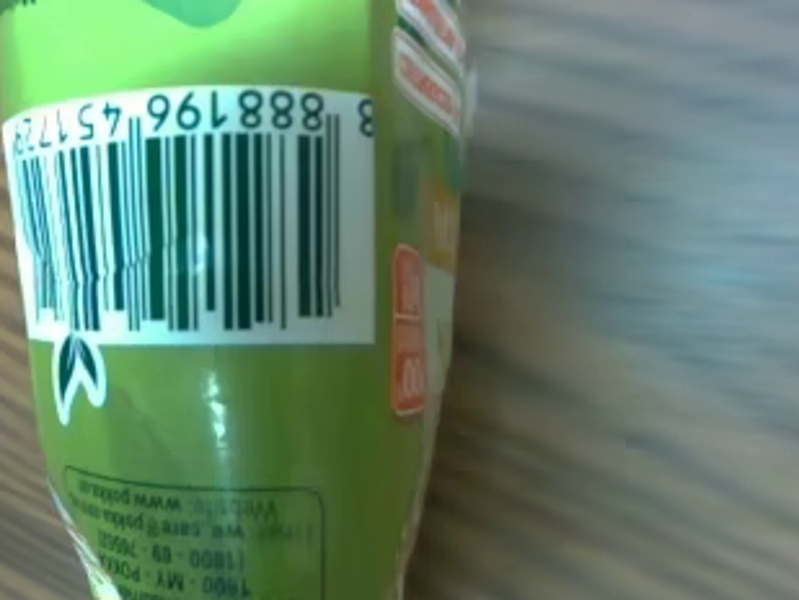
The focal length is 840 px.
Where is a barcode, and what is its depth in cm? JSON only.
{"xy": [195, 190], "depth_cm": 7.3}
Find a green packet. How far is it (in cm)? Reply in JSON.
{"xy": [234, 86], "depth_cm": 7.2}
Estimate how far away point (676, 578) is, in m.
0.119
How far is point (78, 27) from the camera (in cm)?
7.4
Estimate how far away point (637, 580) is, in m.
0.121
